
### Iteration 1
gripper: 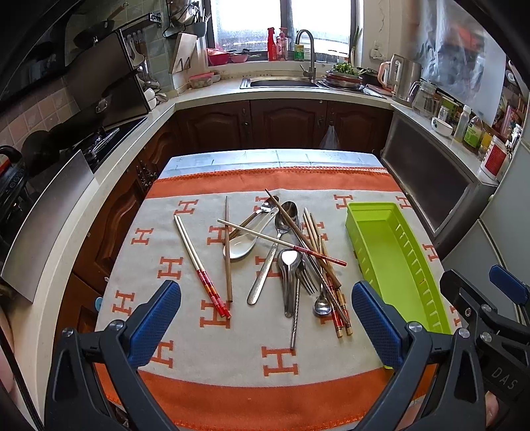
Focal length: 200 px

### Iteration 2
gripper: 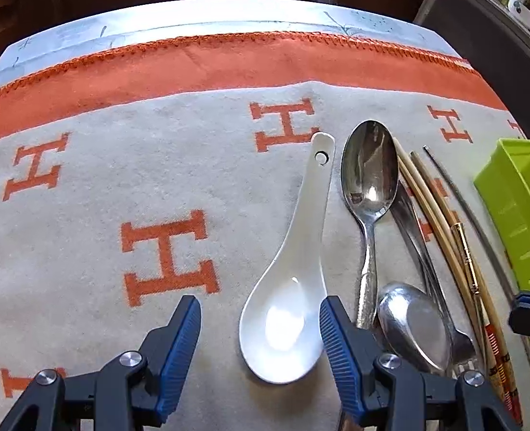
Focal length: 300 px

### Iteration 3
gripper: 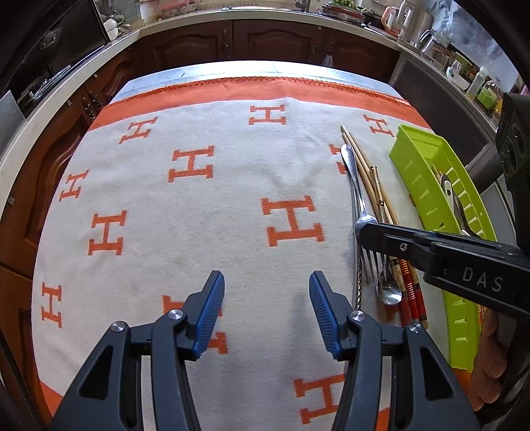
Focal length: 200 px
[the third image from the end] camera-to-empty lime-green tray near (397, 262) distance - 315 millimeters
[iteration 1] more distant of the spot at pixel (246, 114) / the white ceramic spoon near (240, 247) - The spot at pixel (246, 114)
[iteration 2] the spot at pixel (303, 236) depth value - 143 millimeters
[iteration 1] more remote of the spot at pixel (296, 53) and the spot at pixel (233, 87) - The spot at pixel (296, 53)
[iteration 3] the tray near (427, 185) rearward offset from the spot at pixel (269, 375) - 47 millimeters
